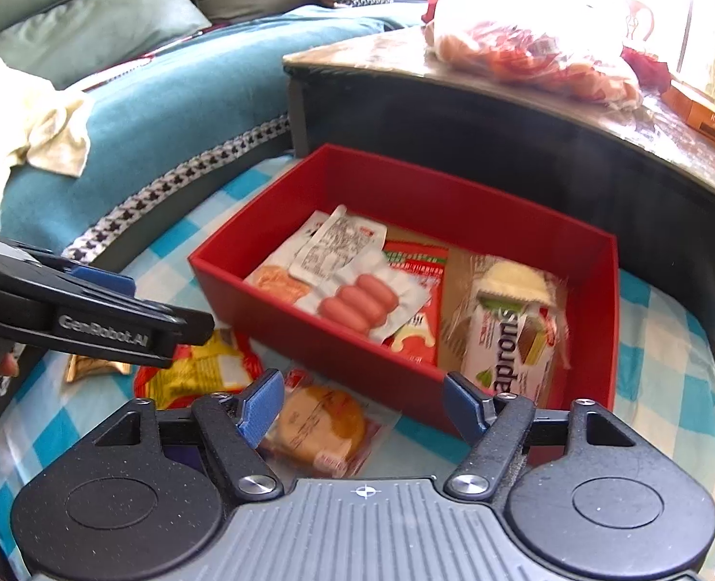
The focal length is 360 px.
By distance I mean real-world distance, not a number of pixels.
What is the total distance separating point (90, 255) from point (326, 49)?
0.343 meters

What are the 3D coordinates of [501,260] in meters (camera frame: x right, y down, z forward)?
(0.109, -0.023, 0.260)

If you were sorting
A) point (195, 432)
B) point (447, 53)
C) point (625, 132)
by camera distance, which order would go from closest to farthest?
1. point (195, 432)
2. point (625, 132)
3. point (447, 53)

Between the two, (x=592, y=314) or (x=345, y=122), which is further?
(x=345, y=122)

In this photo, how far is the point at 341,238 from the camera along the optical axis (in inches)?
11.60

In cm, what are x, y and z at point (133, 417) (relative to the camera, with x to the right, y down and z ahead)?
(-5.7, 3.2, 7.5)

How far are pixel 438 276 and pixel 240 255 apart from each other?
0.159 meters

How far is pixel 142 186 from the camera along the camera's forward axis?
0.295m

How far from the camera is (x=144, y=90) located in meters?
0.292

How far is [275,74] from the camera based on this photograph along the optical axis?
1.304 feet

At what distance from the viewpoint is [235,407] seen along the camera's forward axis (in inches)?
3.62

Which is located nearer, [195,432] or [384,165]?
[195,432]

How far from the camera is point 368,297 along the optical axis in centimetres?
25.9

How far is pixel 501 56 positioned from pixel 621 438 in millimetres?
306

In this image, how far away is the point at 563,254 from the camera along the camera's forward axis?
0.275 meters

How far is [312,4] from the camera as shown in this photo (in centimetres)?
97.2

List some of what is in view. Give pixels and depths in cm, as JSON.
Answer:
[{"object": "bun packet", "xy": [320, 425], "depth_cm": 20.1}]

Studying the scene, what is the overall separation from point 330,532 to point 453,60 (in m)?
0.359
